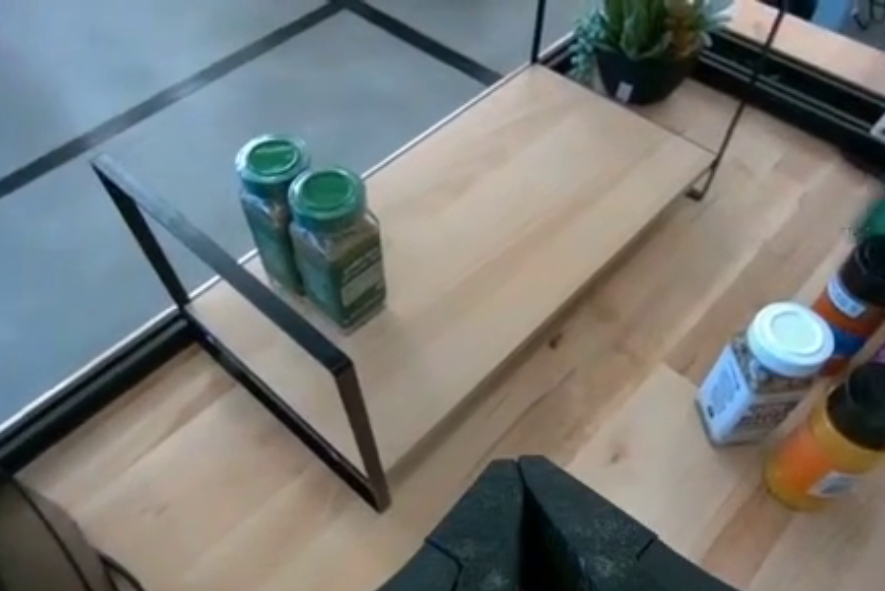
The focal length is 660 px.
### Moving a pointer leftward across the image, is the green-lidded jar near (333, 224) reached after the white-topped jar near (776, 354)?
(1) no
(2) yes
(2) yes

### Numbering them 1 and 2 from the right in this photo, which gets number 1, the green-lidded jar near (333, 224) or the white-topped jar near (776, 354)?
(1) the white-topped jar
(2) the green-lidded jar
(1) the white-topped jar

